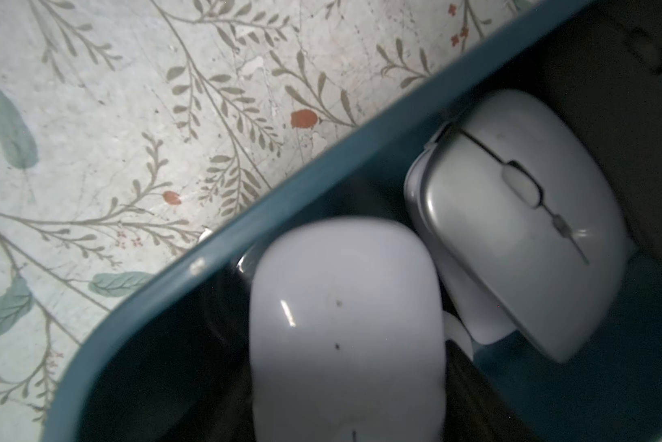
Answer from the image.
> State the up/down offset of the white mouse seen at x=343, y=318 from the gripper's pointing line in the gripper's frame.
Roughly 3.3 centimetres up.
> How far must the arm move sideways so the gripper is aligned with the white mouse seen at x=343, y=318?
Probably 0.3 centimetres left.
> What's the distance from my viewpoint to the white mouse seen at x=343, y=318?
Depth: 6.8 centimetres.
